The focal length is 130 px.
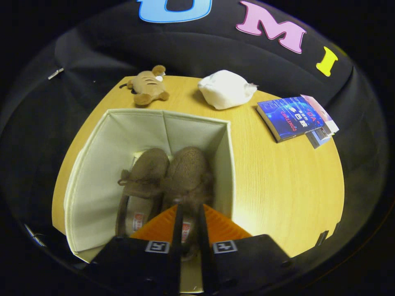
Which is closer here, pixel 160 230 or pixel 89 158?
pixel 160 230

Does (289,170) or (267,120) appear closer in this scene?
(289,170)

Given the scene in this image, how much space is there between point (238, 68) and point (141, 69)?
19.70 inches

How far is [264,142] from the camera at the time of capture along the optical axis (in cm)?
38.4

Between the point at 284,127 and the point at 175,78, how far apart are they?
1.660ft

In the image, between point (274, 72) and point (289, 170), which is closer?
point (289, 170)

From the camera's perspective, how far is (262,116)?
43.4 centimetres

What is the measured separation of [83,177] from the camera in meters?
0.134

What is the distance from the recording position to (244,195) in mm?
299

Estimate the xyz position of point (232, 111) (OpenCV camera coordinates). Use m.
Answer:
(0.122, -0.147, 0.442)

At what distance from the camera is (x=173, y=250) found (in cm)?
5.7

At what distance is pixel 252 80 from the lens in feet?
1.880

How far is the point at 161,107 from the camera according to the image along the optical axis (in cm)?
42.2

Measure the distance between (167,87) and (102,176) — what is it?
46.3 centimetres

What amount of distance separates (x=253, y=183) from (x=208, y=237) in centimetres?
27.7

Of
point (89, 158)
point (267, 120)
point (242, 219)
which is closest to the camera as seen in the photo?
point (89, 158)

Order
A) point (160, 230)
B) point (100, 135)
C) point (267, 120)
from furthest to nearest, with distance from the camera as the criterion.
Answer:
1. point (267, 120)
2. point (100, 135)
3. point (160, 230)

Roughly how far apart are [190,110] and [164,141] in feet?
0.756

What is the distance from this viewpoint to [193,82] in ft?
1.729

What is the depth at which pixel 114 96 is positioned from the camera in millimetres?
453

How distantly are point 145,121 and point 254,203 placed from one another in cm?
32.0

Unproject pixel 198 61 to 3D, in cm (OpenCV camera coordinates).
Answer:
(1.1, -46.6, 50.8)

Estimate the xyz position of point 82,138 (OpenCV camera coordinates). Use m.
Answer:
(-0.385, -0.045, 0.329)
